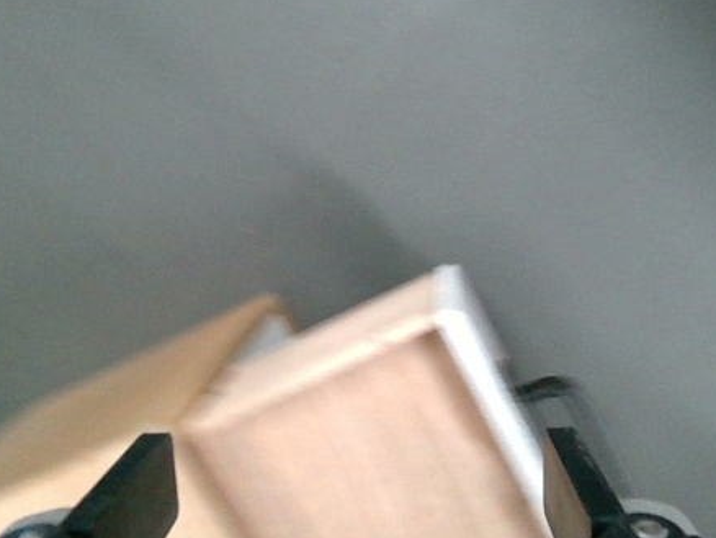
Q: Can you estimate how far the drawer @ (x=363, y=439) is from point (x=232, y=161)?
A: I'd say 23.1 centimetres.
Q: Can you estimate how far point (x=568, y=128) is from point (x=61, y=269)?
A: I'd say 42.4 centimetres.
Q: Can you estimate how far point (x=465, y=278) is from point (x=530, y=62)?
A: I'd say 16.8 centimetres.
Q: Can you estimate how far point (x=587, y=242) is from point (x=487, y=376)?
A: I'd say 19.5 centimetres.
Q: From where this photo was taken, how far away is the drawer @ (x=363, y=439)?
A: The depth is 40.9 centimetres.
